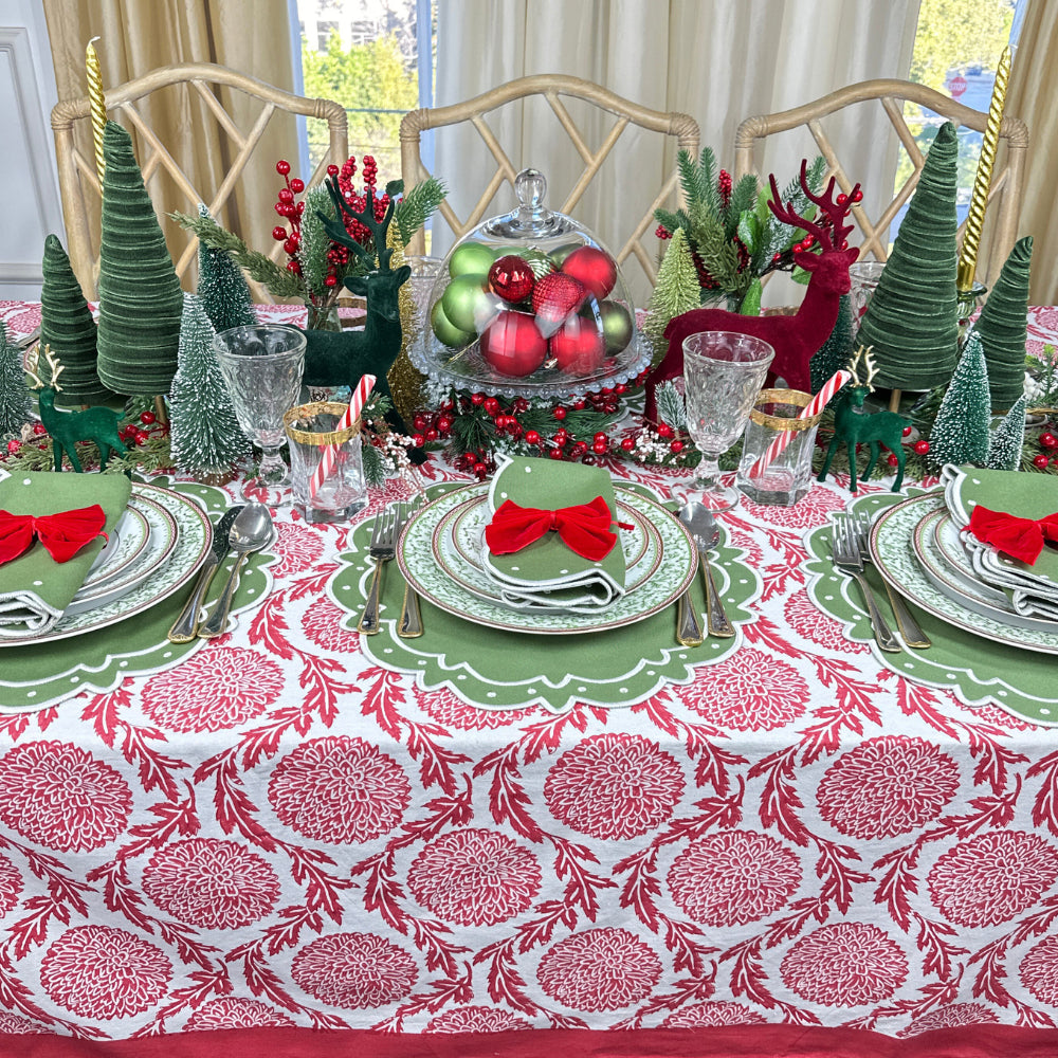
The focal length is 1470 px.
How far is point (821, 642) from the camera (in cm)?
131.6
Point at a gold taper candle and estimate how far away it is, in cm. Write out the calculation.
Pixel: (983, 177)
Edges: (962, 289), (1006, 48)
Apparent size = sqrt((1006 - 962)^2 + (289 - 48)^2) = 245 px
Physical size ≈ 27.3 cm
Depth = focal length * physical size / apparent size = 1470 * 27.3 / 245 = 163.8 cm
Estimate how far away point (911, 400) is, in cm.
170.2
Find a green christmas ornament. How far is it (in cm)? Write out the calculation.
Pixel: (133, 280)
Edges: (116, 124), (144, 393)
Apparent size = sqrt((144 - 116)^2 + (393 - 124)^2) = 270 px
Physical size ≈ 28.8 cm
Depth = focal length * physical size / apparent size = 1470 * 28.8 / 270 = 156.8 cm
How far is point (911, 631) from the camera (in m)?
1.315
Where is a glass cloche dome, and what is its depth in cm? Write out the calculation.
Pixel: (530, 307)
Edges: (429, 303), (634, 313)
Apparent size = sqrt((634 - 429)^2 + (313 - 303)^2) = 205 px
Physical size ≈ 22.6 cm
Depth = focal length * physical size / apparent size = 1470 * 22.6 / 205 = 162.1 cm
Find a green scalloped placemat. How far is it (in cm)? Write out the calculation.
Pixel: (540, 657)
Edges: (343, 622), (736, 648)
Apparent size = sqrt((736 - 343)^2 + (648 - 622)^2) = 394 px
Physical size ≈ 34.8 cm
Depth = focal length * physical size / apparent size = 1470 * 34.8 / 394 = 129.8 cm
